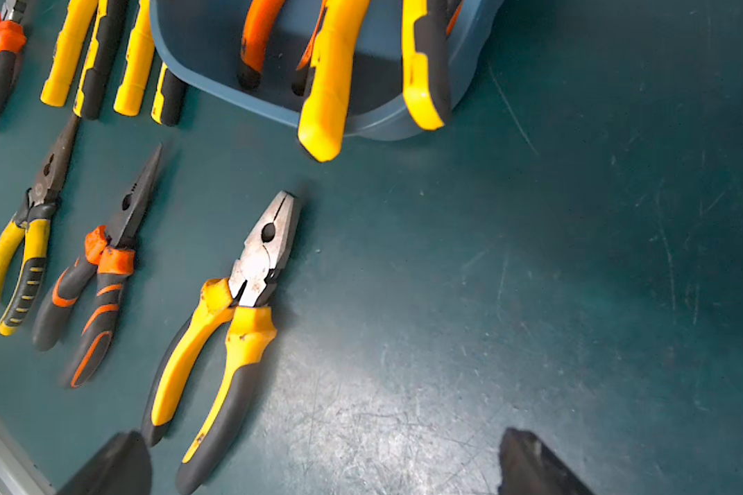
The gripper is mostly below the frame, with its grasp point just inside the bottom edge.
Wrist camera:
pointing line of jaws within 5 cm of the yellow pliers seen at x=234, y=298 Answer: No.
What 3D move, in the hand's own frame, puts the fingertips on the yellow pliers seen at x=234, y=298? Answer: 4.3 cm left, 6.9 cm down, 14.0 cm forward.
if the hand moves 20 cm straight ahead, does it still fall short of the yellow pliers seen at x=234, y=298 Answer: No.
